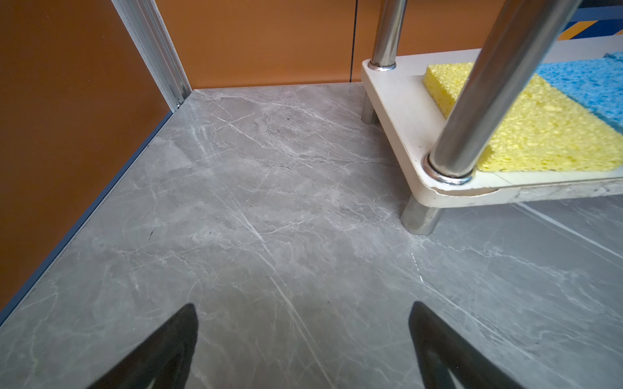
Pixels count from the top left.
In the gripper's frame, the yellow smooth sponge at (548, 135) sits relative to its pointing line, up or down, at 5.7 centimeters up.
Seen from the camera, the yellow smooth sponge at (548, 135) lies at a depth of 13.0 centimeters.
With respect to the gripper tips, the lateral displacement of the yellow smooth sponge at (548, 135) is 14.8 centimeters right.
